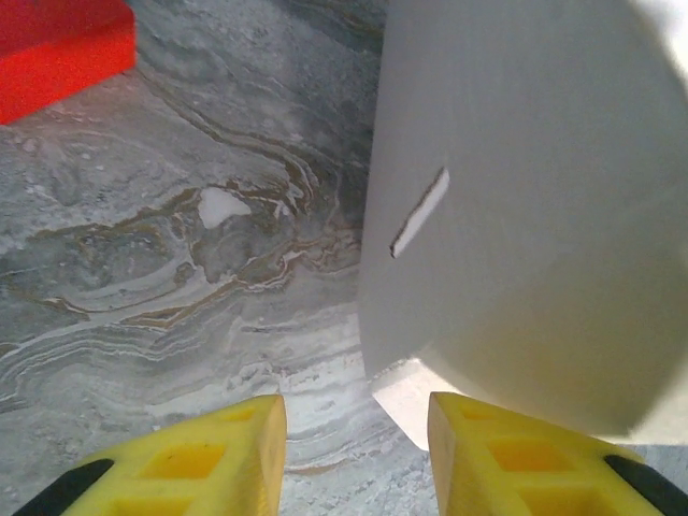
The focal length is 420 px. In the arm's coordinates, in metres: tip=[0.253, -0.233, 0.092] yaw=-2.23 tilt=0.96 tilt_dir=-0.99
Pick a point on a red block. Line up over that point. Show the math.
Red block: pixel (60, 45)
Where the gripper would land: (266, 433)
Gap right in the picture ≈ -0.093 m
Gap up in the picture ≈ 0.124 m
Picture right, in the arm's axes = (cos(yaw), sin(yaw)) = (cos(-2.23), sin(-2.23)) = (-0.612, -0.790)
Picture up, in the arm's axes = (-sin(yaw), cos(yaw)) = (0.790, -0.612)
Move = gap right * picture right + gap up * picture up = -0.093 * (-0.612, -0.790) + 0.124 * (0.790, -0.612) = (0.155, -0.002) m
Goal = tip + move = (0.253, -0.233) + (0.155, -0.002) = (0.408, -0.235) m
Length of the move = sqrt(0.155^2 + (-0.002)^2) = 0.155 m
Lined up before the move (within 0.02 m)? 0.155 >= 0.02, so no
